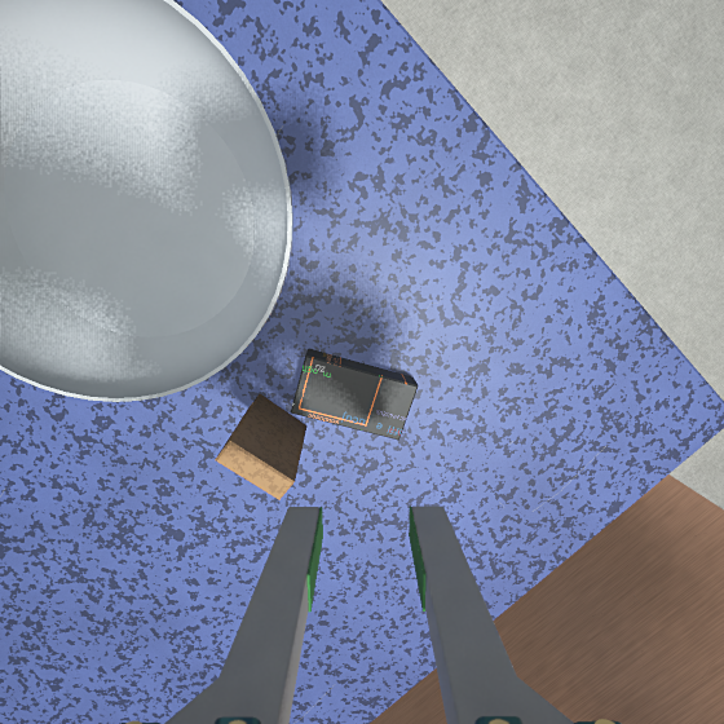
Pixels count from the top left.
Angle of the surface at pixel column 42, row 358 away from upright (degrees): 22°
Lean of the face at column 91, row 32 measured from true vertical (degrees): 44°
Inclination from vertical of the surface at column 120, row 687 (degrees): 90°
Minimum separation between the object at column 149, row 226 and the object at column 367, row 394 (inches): 1 inch
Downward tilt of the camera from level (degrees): 74°
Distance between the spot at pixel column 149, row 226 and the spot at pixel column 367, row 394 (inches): 5 inches
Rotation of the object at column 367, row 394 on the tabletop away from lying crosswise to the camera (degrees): 17°
